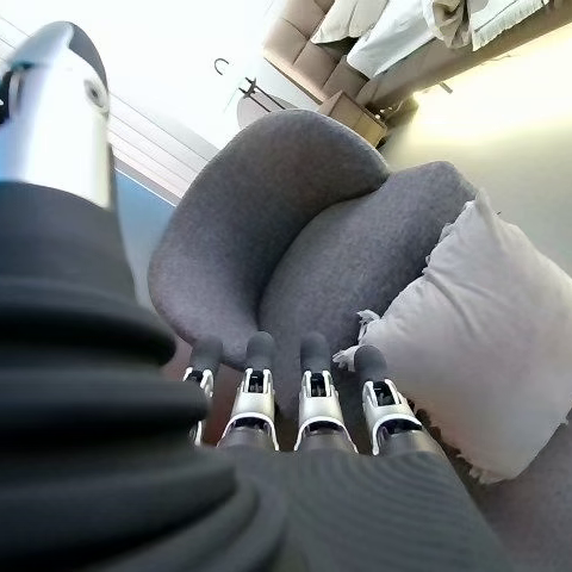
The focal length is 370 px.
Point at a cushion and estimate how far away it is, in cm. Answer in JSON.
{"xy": [493, 340], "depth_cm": 60.3}
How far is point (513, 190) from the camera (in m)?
1.082
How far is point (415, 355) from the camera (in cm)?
63.0
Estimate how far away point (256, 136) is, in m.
1.113
